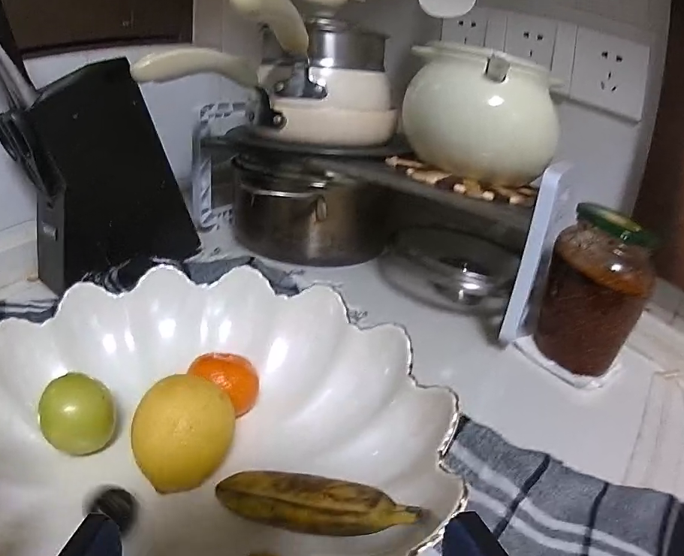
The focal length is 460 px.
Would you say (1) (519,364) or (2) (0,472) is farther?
(1) (519,364)

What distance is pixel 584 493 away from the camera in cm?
25.2

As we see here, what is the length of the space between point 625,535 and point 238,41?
672 mm

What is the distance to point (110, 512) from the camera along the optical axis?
19.8 centimetres

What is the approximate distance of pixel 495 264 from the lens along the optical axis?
1.532 feet

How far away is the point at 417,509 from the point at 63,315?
255 mm

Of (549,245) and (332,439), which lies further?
(549,245)

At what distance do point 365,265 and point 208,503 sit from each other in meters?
0.364

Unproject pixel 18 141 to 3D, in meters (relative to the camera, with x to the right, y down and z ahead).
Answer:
(-0.276, -0.141, 0.330)

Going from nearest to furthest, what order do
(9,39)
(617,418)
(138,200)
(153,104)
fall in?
(9,39), (617,418), (138,200), (153,104)

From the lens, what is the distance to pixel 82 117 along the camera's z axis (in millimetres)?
349

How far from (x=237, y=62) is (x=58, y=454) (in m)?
0.369

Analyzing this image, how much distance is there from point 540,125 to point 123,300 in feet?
1.268

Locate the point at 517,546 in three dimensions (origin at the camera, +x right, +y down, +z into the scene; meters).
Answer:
(0.104, 0.142, 0.214)

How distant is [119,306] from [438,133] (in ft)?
1.034

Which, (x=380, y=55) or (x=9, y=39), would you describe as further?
(x=380, y=55)

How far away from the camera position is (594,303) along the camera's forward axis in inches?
14.20

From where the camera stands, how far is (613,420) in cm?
34.5

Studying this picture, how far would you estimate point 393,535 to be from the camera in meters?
0.181

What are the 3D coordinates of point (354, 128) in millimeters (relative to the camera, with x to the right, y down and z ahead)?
(16, -159, 471)

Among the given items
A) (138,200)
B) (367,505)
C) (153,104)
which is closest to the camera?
(367,505)

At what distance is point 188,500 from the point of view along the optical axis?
0.215 metres

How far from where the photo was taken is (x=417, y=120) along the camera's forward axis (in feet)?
1.431
